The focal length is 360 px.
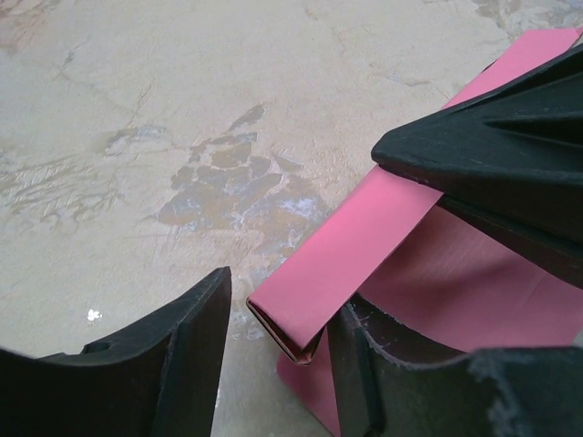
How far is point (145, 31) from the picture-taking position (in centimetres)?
33.0

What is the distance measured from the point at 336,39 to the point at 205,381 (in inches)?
11.72

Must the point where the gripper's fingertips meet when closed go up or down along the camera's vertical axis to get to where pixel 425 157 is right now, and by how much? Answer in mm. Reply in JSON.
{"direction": "up", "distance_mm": 45}

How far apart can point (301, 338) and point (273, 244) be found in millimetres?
108

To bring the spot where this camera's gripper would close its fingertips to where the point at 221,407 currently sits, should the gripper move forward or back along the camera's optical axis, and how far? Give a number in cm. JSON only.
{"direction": "forward", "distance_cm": 1.9}

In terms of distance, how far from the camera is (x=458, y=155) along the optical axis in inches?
4.13

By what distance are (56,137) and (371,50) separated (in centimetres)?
25.9

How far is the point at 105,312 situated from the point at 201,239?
0.07 m

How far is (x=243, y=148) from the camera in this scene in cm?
24.9

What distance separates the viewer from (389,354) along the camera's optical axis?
2.66 inches

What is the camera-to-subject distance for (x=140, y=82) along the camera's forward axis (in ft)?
0.96

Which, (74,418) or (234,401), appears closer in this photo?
(74,418)

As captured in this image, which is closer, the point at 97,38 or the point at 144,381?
the point at 144,381

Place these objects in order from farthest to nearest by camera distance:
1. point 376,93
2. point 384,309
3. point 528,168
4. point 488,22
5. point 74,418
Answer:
point 488,22, point 376,93, point 384,309, point 528,168, point 74,418

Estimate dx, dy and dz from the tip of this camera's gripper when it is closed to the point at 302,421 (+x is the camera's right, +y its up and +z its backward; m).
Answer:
(0.011, -0.068, -0.015)

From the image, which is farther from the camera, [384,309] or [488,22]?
[488,22]

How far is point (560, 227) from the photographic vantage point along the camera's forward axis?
0.09 m

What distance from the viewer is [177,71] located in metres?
0.30

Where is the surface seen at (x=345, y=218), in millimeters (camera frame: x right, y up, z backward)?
(16, 1, -118)

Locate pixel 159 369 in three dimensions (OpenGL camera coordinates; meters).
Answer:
(-0.027, -0.029, -0.068)

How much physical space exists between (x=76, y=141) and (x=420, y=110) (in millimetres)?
255

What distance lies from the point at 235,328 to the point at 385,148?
0.12 meters

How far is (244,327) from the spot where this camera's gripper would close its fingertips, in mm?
53

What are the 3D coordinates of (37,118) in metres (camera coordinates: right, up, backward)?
(-0.204, 0.081, -0.276)

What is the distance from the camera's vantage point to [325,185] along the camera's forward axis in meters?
0.23

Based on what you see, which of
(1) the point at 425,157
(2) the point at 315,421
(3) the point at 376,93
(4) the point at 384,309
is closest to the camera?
(1) the point at 425,157

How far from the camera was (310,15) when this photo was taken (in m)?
0.33
